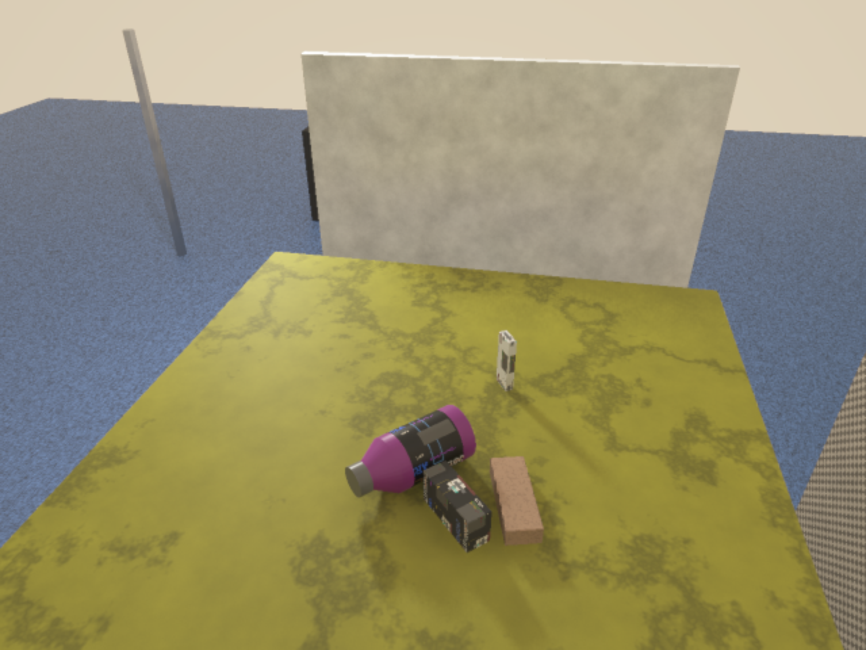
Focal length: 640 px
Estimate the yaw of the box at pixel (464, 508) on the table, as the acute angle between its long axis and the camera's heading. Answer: 32 deg
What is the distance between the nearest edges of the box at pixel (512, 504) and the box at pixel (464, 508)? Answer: 12 mm
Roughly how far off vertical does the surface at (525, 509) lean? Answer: 90 deg
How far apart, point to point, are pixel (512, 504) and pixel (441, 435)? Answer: 89 mm
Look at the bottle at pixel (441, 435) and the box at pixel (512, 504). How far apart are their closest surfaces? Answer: 16 mm
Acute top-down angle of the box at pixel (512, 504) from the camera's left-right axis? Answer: 86 deg
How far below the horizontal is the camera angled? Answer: 33 deg
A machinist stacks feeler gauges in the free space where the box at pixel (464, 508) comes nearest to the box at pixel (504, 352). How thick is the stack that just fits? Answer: 164 mm
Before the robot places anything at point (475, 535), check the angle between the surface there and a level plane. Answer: 90 deg
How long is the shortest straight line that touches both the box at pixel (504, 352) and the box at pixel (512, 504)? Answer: 123 mm
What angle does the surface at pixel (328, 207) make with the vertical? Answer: 0 deg
